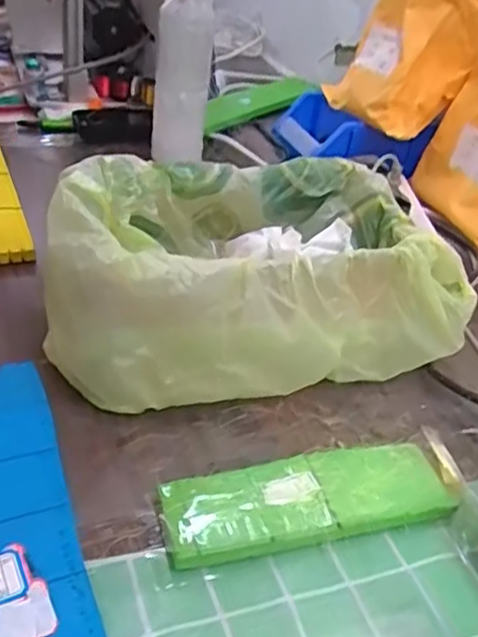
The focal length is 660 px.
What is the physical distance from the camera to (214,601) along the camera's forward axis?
0.342 metres

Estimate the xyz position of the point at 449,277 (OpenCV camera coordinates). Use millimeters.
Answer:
(157, -30, 497)

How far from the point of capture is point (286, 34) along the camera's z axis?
1.178m

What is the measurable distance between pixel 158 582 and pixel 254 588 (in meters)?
0.051

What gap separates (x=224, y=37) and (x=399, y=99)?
20.77 inches

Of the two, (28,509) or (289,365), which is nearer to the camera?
(28,509)

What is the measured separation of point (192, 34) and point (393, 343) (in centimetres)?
40.7

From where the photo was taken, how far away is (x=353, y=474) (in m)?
0.412

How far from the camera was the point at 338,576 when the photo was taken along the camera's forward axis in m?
0.365

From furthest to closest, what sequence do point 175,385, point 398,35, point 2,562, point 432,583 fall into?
point 398,35
point 175,385
point 432,583
point 2,562

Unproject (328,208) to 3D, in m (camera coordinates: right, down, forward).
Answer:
(0.075, -0.091, 0.550)

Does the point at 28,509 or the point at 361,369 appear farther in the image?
the point at 361,369

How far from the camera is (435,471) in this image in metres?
0.423

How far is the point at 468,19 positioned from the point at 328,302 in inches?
16.88

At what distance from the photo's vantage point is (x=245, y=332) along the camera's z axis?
426 millimetres

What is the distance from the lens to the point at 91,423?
0.441 metres

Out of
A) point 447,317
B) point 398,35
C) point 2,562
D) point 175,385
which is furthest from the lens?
point 398,35

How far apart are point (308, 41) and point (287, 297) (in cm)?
91.2

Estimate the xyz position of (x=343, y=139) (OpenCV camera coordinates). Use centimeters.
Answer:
(11.9, -20.4, 75.8)

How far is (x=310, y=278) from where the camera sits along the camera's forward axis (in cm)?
43.5

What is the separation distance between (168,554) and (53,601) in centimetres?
7.1

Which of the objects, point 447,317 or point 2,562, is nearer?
point 2,562

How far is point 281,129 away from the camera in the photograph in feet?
2.780
